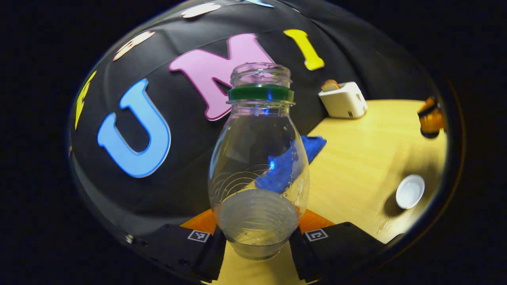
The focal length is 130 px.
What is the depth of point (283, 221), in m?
0.066
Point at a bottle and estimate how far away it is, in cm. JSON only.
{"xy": [259, 175], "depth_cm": 6.8}
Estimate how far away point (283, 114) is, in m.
0.071
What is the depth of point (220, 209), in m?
0.073
